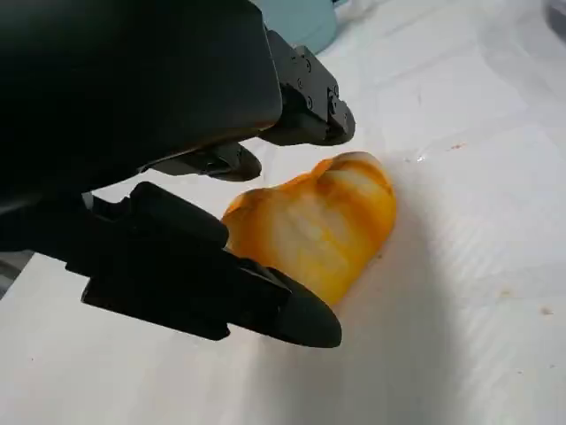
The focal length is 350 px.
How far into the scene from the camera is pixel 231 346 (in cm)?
19.1

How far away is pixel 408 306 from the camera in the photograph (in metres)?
0.15

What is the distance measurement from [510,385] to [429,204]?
0.09 meters

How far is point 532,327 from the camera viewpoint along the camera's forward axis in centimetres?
12.2

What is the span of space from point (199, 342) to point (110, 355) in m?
0.09

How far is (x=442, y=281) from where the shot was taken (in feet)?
0.49

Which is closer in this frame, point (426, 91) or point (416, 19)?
point (426, 91)

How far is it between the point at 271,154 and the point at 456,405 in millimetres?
243

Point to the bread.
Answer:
(318,222)

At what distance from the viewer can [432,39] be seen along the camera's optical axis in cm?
28.3

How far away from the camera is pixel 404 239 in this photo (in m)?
0.18

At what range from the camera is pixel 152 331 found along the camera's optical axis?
24.5 cm

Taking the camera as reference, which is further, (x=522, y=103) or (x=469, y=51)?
(x=469, y=51)

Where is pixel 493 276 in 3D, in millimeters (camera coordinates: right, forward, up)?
(83, 140, -25)

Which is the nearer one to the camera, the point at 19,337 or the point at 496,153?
the point at 496,153

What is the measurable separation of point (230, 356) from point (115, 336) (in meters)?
0.13

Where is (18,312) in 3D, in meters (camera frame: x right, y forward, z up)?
(-0.331, 0.423, -0.122)

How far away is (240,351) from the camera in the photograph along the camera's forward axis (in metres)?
0.18
